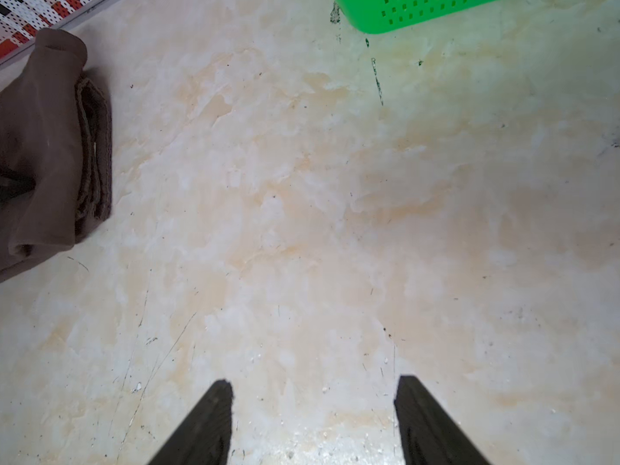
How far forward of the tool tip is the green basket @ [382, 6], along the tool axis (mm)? Looks like 195 mm.
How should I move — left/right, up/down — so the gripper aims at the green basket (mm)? Slide 49 mm to the right and 133 mm up.
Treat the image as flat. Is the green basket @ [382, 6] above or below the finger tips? The green basket @ [382, 6] appears above the finger tips in the image.
